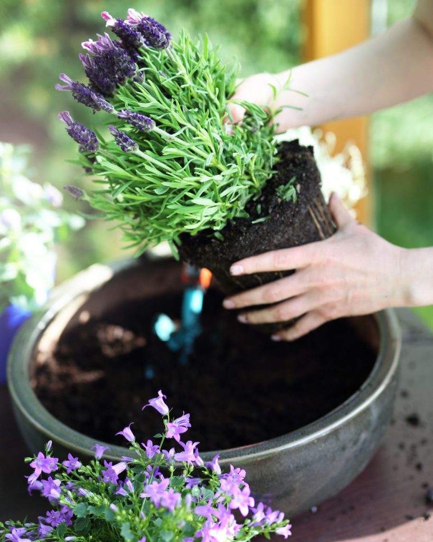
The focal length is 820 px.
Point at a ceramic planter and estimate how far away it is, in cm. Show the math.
Location: (265, 462)
Opposite edges: (16, 340), (379, 443)
Size in pixels = √((379 - 16)² + (443 - 340)²) = 377 px
Real size ≈ 36.2 cm
Distance = focal length × real size / size in pixels = 820 × 36.2 / 377 = 78.7 cm
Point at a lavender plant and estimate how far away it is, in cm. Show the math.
Location: (166, 133)
Opposite edges: (108, 14), (217, 234)
Size in pixels = √((217 - 108)² + (234 - 14)²) = 246 px
Real size ≈ 23.0 cm
Distance = focal length × real size / size in pixels = 820 × 23.0 / 246 = 76.7 cm
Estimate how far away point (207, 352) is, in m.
1.023
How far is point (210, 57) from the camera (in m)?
0.792
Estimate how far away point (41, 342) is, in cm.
96.0
